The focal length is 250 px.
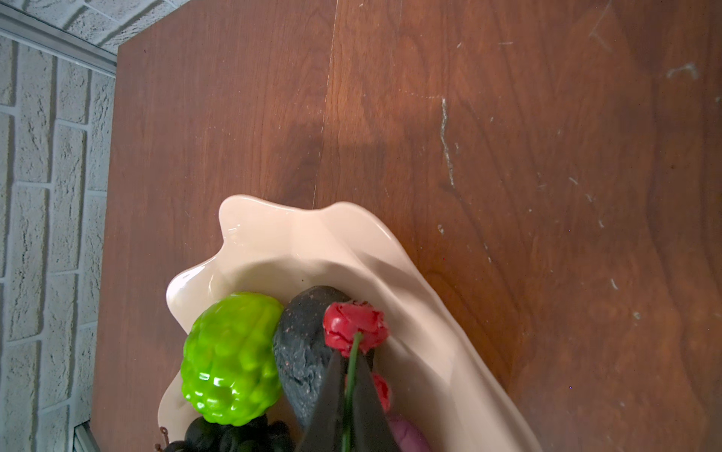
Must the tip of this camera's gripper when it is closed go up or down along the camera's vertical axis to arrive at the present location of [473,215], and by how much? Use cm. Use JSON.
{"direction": "up", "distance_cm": 5.3}

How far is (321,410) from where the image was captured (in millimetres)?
65

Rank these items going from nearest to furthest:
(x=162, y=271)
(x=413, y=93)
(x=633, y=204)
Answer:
(x=633, y=204), (x=413, y=93), (x=162, y=271)

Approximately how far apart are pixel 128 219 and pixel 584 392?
0.582 metres

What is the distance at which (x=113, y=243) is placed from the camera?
46.7cm

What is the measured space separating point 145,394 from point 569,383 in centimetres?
51.1

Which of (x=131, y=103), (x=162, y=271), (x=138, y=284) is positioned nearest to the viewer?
(x=162, y=271)

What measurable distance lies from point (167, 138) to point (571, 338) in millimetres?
465

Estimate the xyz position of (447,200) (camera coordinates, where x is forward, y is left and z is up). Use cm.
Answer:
(15.6, -6.2, 1.2)

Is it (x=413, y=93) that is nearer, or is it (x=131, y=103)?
(x=413, y=93)

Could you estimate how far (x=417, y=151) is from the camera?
167mm

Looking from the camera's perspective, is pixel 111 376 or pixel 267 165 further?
pixel 111 376

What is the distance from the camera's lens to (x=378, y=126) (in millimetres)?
183

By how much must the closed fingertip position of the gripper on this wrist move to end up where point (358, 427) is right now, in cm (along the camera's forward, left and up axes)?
(-3.3, -0.4, 0.3)

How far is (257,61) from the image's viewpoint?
259 millimetres

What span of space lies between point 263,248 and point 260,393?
0.272 feet

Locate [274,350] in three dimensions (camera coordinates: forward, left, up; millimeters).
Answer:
(149, 43, -71)

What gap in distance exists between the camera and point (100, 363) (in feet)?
1.598

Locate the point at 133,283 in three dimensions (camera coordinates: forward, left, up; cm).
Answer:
(41.1, 34.8, -9.7)

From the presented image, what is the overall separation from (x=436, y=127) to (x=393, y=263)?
0.303 feet

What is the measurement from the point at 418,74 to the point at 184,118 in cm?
31.5

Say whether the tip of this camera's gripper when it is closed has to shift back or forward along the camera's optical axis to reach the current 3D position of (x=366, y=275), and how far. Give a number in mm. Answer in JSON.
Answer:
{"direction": "forward", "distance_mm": 40}

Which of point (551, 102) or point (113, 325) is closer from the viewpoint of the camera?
point (551, 102)

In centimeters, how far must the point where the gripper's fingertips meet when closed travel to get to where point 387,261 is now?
4.5

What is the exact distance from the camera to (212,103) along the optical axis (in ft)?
0.985

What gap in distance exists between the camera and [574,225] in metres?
0.124

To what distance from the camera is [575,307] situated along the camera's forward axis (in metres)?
0.123
